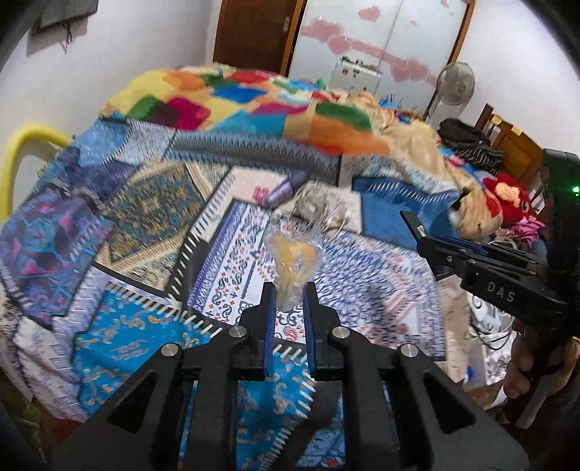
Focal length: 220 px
less depth (the purple cylinder @ x=286, y=188 vs the colourful blanket @ x=254, y=105): the purple cylinder
distance the spot at x=358, y=106 to the spot at x=110, y=189: 0.98 m
which farther the spot at x=400, y=109 vs the spot at x=110, y=189: the spot at x=400, y=109
Distance (the purple cylinder @ x=286, y=188, the patterned bedspread @ x=152, y=232): 0.19 m
the spot at x=241, y=238/the spot at x=211, y=126 closer to camera: the spot at x=241, y=238
depth offset the spot at x=440, y=133 relative to the patterned bedspread @ x=152, y=232: 0.78 m
which nearer the spot at x=133, y=313 vs the spot at x=358, y=106: the spot at x=133, y=313
